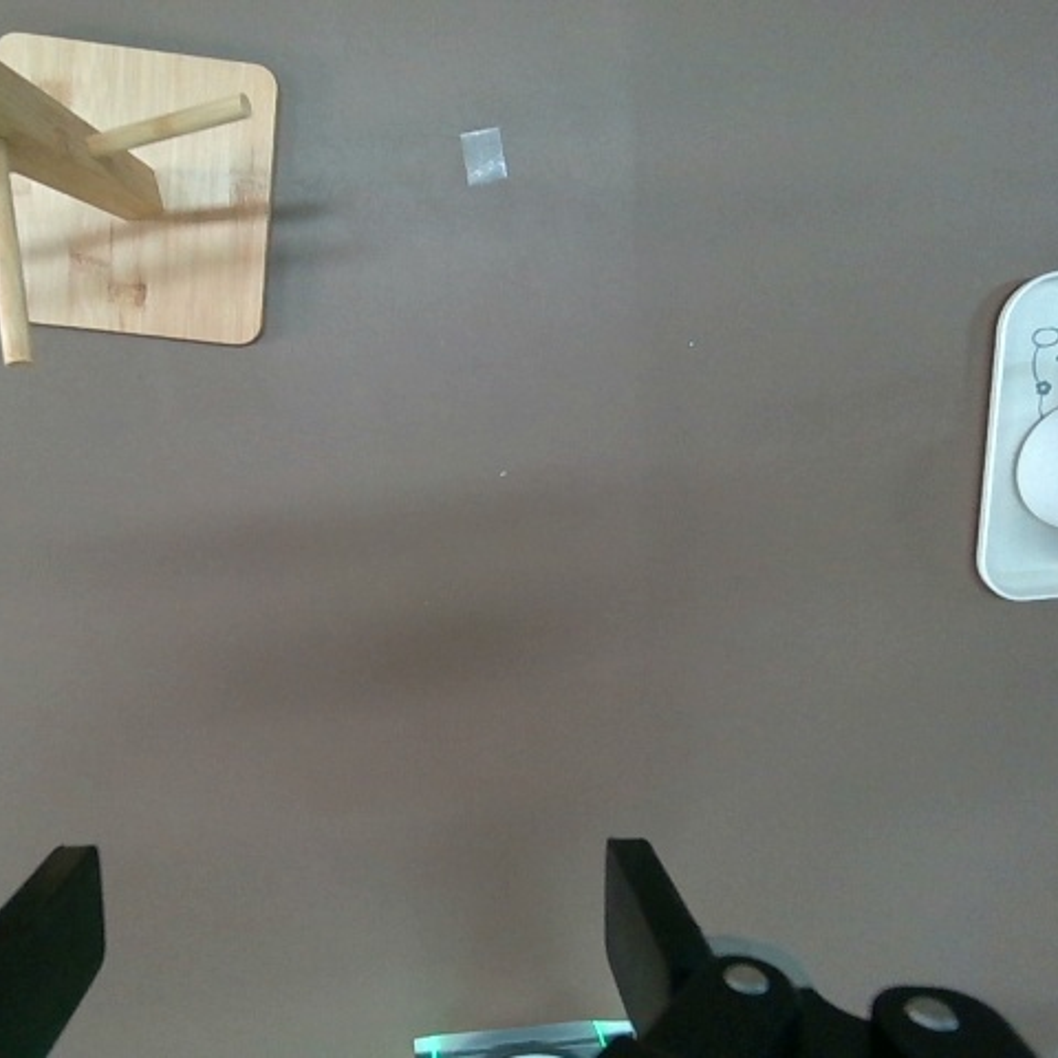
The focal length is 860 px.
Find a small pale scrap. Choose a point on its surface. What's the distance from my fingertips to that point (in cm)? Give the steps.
Where the fingertips would meet: at (359, 861), depth ≈ 16.4 cm
Small pale scrap: at (486, 166), depth ≈ 51.6 cm
Forward = object depth − fingertip depth = 51.6 − 16.4 = 35.2 cm
Right of the fingertips ≈ 5.5 cm
Down from the fingertips ≈ -28.8 cm
Straight-line distance = √(forward² + right² + down²) = √(35.2² + 5.5² + (-28.8)²) = 45.8 cm
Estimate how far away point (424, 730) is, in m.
0.598
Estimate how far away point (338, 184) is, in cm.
51.5
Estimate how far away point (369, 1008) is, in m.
0.650
